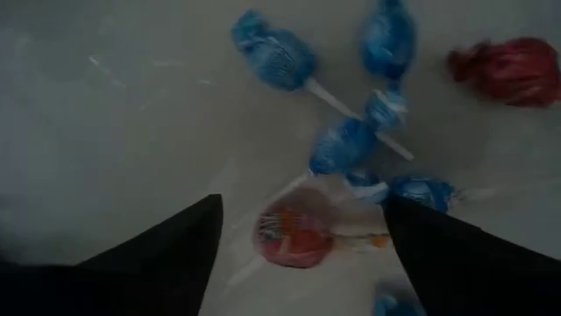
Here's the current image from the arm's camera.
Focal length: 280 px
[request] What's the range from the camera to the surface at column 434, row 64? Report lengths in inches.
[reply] I'd say 4.3 in.
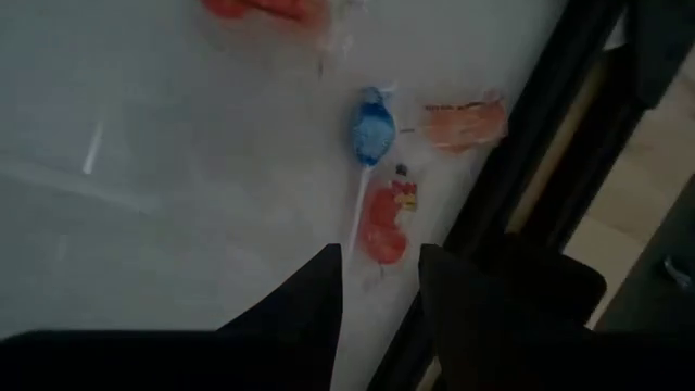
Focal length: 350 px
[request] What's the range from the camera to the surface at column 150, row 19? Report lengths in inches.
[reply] I'd say 5.3 in.
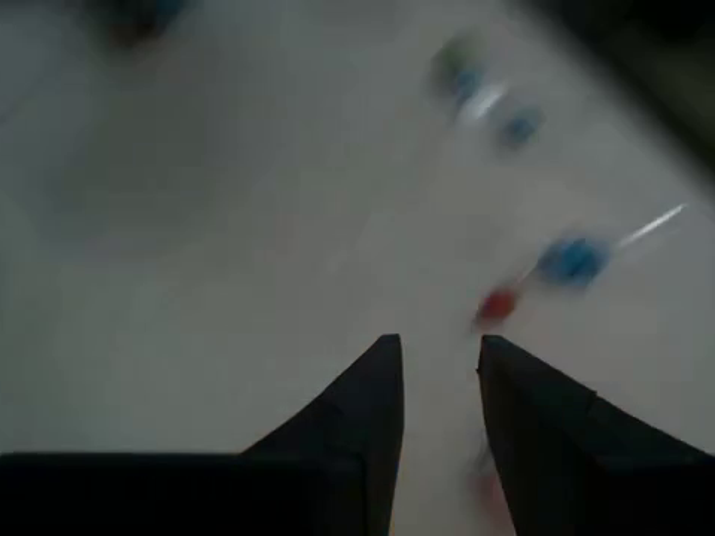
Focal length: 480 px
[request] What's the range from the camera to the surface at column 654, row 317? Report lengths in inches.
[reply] I'd say 12.1 in.
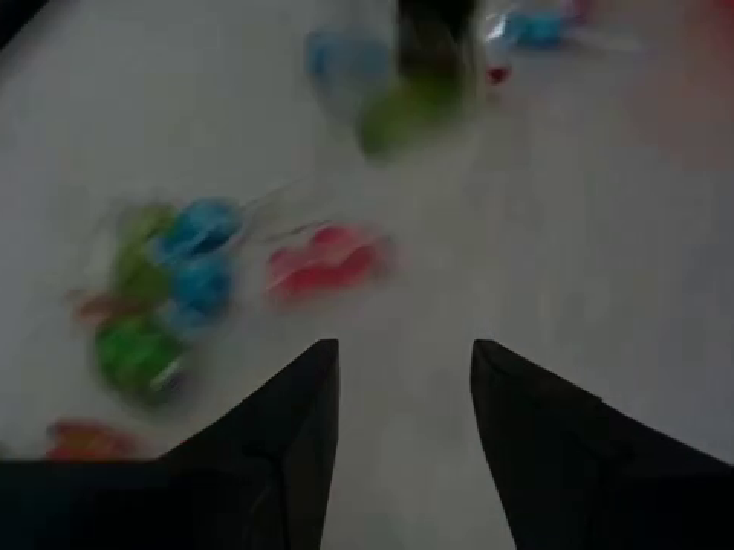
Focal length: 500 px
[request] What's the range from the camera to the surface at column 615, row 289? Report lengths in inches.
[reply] I'd say 8.7 in.
